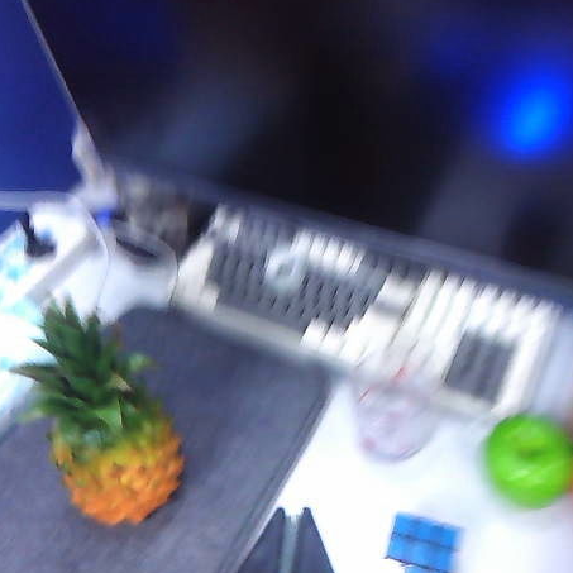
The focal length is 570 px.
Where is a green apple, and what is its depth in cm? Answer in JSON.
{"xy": [531, 454], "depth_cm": 51.7}
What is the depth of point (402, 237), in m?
0.523
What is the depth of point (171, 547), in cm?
52.2
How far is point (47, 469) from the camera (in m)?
0.574
